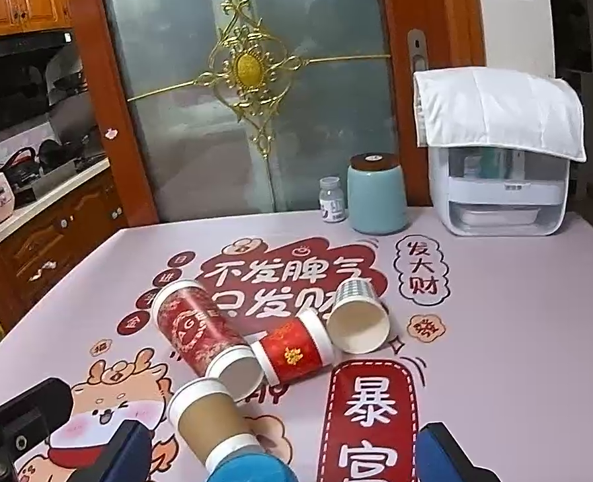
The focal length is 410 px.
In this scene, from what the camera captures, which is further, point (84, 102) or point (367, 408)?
point (84, 102)

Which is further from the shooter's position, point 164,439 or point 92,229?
point 92,229

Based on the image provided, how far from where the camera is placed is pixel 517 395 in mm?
368

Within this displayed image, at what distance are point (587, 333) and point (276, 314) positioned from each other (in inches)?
17.32

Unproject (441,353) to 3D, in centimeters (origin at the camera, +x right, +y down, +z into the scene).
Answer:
(17.5, 12.8, 44.8)

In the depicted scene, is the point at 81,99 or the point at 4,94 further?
the point at 81,99

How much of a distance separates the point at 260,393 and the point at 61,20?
243.6cm

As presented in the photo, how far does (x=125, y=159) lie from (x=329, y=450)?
0.84 metres

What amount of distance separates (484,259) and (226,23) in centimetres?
69.7

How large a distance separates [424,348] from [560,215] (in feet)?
1.44

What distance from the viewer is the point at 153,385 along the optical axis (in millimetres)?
463

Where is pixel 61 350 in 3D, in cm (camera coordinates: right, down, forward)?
(-38.2, 16.0, 55.9)

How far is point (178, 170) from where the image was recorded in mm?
968

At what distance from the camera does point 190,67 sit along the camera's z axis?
2.773 feet

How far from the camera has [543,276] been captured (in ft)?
1.84

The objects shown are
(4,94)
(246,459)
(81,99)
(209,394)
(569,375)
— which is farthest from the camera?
(81,99)

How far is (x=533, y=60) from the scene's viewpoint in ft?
2.22

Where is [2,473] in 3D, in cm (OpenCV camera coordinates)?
(-7.7, 5.5, 7.1)

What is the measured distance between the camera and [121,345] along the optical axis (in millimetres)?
549

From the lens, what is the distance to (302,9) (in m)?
0.76

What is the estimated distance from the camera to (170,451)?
36.7cm

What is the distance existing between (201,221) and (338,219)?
33.4 centimetres

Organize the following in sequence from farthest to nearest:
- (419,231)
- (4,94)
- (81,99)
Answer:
(81,99) → (4,94) → (419,231)
